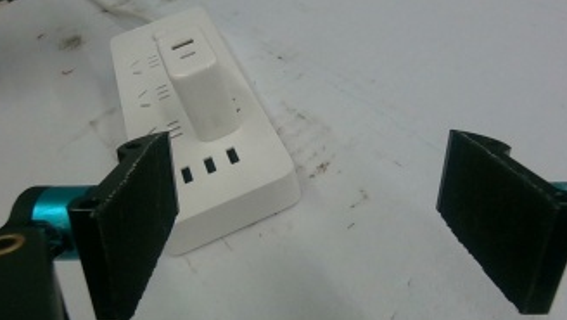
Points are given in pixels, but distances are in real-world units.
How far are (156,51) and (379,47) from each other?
17.9 centimetres

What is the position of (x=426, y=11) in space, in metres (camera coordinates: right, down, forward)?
(0.123, -0.128, 0.329)

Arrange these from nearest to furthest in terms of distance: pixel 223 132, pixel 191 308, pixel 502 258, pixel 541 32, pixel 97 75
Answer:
pixel 502 258, pixel 191 308, pixel 223 132, pixel 541 32, pixel 97 75

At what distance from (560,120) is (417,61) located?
0.102 m

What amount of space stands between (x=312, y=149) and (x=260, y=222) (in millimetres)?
62

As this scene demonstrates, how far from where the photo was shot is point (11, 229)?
0.070m

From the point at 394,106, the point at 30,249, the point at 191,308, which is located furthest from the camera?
the point at 394,106

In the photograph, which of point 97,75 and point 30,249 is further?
point 97,75

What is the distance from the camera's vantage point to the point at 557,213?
0.237 feet

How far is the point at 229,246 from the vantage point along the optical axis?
0.694ft

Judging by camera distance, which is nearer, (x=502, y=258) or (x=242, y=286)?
(x=502, y=258)

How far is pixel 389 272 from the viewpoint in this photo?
0.618 ft

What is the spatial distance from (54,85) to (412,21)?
326 mm

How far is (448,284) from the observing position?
180 mm

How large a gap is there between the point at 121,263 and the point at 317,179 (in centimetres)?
16.5

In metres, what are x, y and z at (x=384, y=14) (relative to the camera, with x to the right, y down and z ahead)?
(0.089, -0.128, 0.337)

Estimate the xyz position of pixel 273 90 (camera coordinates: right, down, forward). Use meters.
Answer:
(-0.007, -0.053, 0.293)

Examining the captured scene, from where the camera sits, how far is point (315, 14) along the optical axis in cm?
35.4

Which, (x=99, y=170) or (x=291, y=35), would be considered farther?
(x=291, y=35)

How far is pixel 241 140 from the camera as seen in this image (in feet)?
0.728

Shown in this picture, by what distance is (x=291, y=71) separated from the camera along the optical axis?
30.5 cm

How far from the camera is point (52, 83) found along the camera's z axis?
0.350 metres
